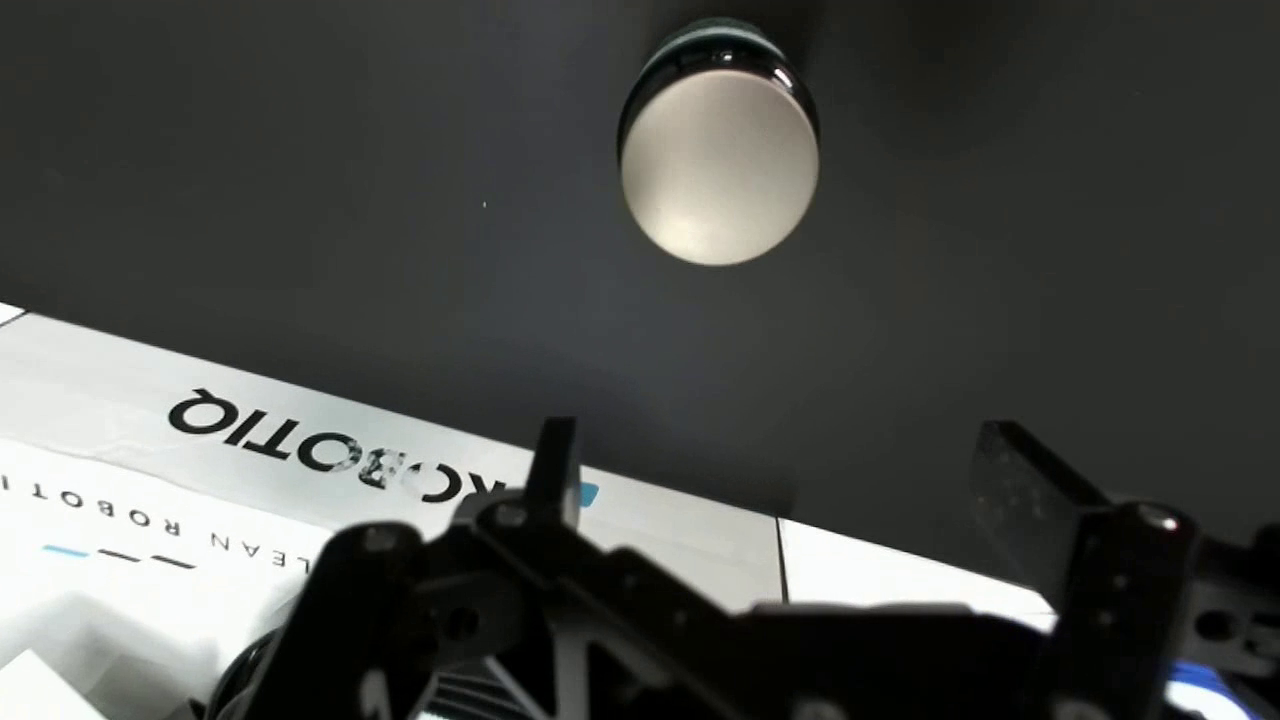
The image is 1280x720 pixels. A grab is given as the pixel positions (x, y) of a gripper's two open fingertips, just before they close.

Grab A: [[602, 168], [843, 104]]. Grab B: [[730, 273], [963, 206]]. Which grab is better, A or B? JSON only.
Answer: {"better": "A", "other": "slips"}

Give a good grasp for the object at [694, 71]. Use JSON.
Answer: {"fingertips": [[595, 150], [842, 131]]}

